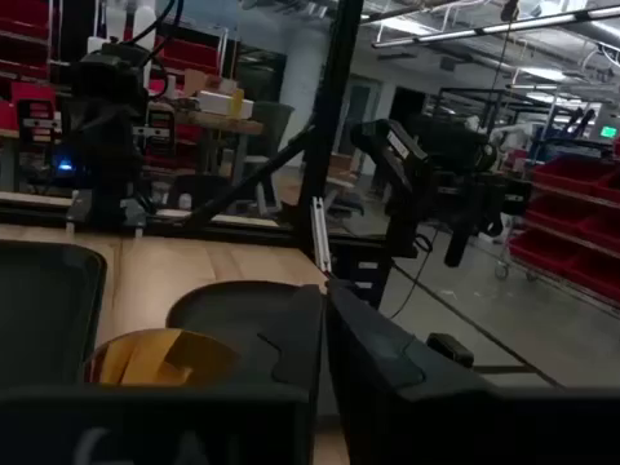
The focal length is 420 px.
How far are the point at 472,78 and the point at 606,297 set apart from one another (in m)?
3.376

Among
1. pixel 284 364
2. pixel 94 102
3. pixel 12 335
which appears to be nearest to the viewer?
pixel 284 364

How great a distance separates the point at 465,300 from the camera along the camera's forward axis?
301.0cm

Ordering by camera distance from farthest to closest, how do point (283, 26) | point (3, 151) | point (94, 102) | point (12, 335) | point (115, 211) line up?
1. point (283, 26)
2. point (3, 151)
3. point (115, 211)
4. point (94, 102)
5. point (12, 335)

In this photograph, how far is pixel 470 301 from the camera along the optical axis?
300.5 cm

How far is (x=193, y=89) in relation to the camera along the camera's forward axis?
2621 mm

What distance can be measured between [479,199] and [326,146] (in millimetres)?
289

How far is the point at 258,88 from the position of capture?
197.41 inches

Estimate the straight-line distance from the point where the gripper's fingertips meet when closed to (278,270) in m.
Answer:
0.616

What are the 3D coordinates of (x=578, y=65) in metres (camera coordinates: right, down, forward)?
(3.213, -2.010, 5.150)

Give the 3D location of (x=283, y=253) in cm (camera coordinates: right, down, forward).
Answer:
(-5.3, 4.1, 80.9)

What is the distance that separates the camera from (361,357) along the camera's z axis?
0.251ft

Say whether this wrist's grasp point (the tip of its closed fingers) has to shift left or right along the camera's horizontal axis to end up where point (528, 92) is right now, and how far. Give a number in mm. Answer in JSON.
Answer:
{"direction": "right", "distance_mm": 2564}

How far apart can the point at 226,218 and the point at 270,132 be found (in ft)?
5.852

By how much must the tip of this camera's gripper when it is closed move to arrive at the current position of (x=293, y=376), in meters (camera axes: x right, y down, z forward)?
(-0.007, 0.001, -0.049)

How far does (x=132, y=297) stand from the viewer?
520mm

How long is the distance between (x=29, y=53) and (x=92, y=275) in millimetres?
3983

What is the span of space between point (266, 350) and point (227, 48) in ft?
13.398

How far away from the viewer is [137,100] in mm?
548

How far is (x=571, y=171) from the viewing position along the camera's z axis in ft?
9.682

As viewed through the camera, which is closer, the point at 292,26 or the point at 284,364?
the point at 284,364

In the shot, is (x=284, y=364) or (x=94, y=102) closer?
(x=284, y=364)

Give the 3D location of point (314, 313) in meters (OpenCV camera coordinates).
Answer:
(0.001, 0.017, 0.087)

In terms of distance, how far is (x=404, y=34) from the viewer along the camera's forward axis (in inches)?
195.48

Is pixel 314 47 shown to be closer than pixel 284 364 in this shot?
No

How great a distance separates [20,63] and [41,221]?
3.704 metres

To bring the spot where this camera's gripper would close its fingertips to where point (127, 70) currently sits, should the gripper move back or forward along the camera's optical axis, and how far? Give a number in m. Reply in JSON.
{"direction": "forward", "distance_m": 0.415}
